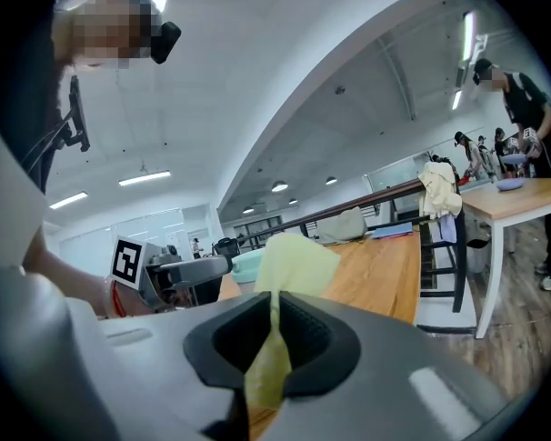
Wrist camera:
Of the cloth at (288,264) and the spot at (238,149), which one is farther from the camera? the spot at (238,149)
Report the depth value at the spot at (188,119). about 2.20 metres
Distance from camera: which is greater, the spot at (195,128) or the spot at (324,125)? the spot at (324,125)
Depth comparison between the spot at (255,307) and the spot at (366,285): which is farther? the spot at (366,285)
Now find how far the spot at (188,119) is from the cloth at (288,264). about 3.48 metres
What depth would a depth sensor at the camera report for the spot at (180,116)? about 2.05 metres
